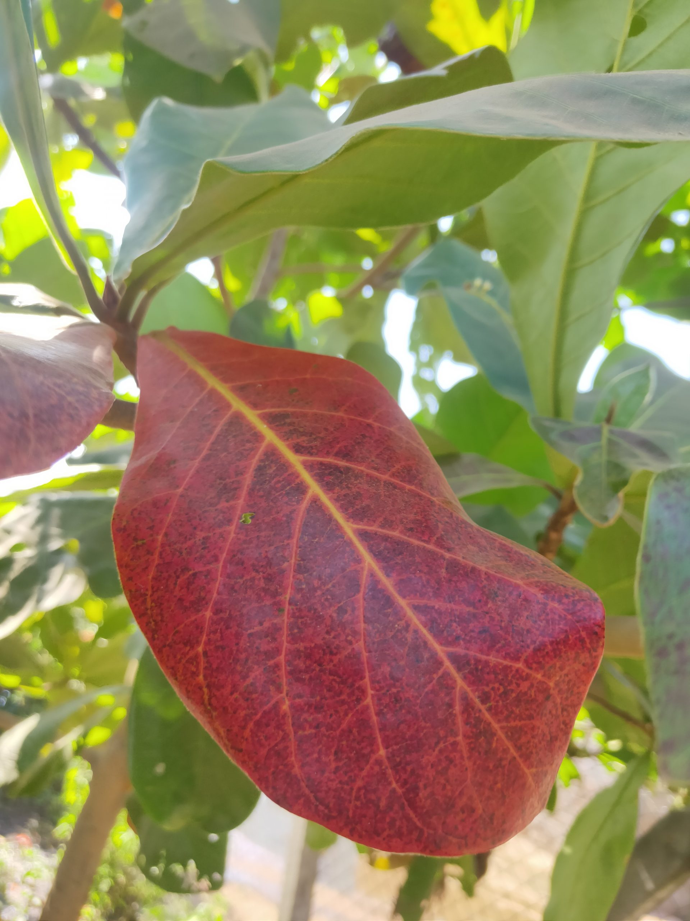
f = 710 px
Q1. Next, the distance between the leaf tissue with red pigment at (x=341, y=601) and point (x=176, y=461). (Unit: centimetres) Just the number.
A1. 7.5

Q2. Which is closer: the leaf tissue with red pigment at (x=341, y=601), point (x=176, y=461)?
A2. leaf tissue with red pigment at (x=341, y=601)

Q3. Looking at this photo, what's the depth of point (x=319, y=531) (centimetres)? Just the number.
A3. 20.9

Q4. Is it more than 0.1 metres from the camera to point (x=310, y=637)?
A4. Yes.

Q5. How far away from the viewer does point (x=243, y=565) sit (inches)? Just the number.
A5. 8.0

